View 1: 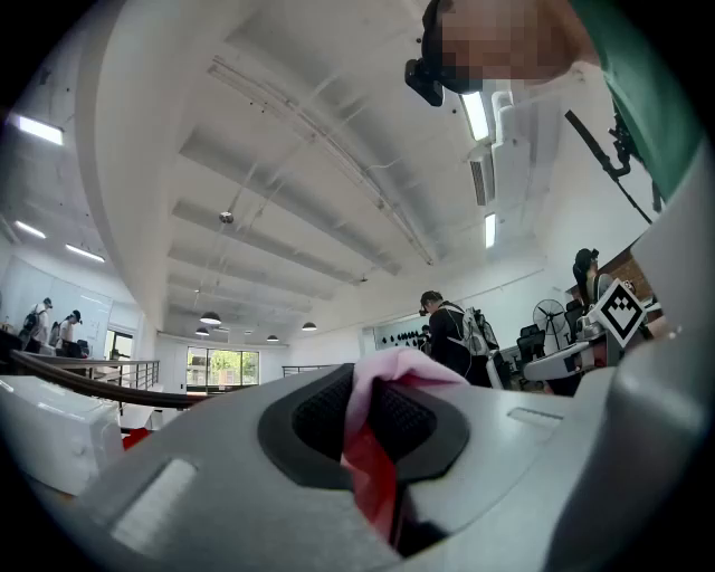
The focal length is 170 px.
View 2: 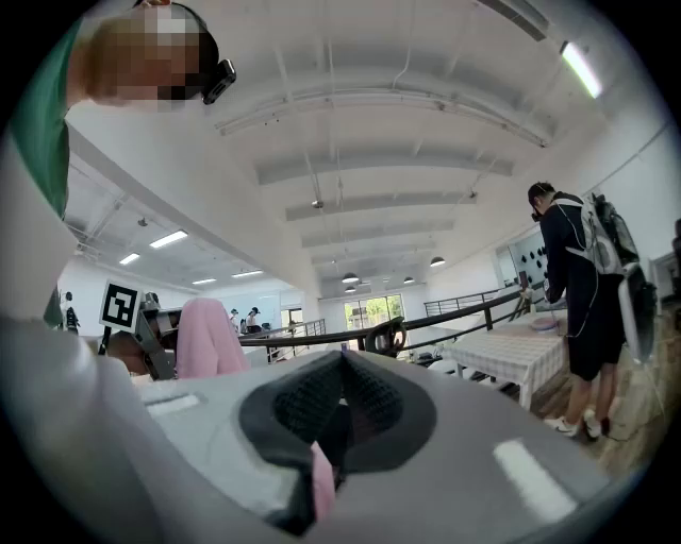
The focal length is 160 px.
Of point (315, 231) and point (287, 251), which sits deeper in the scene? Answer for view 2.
point (315, 231)
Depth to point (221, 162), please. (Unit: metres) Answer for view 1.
1.75m
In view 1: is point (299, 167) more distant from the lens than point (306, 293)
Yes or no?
no
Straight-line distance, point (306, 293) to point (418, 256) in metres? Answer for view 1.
4.15m
